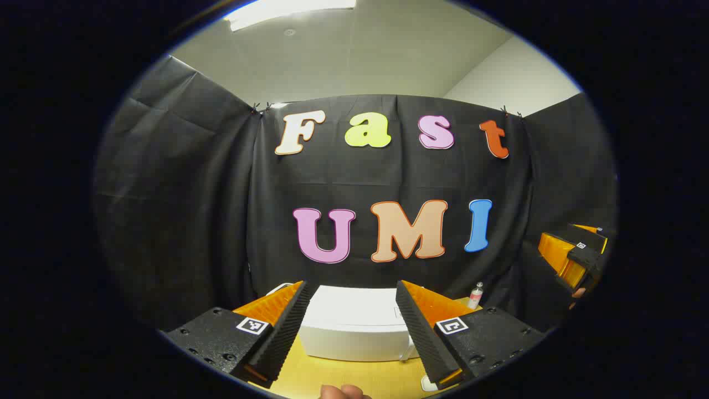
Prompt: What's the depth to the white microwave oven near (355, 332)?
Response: 13.5 inches.

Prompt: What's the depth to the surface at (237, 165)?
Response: 31.6 inches.

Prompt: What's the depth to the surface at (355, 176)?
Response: 32.1 inches.

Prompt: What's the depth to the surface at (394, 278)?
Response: 29.3 inches.

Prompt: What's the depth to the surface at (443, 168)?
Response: 29.7 inches.

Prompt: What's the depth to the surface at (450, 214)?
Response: 28.7 inches.

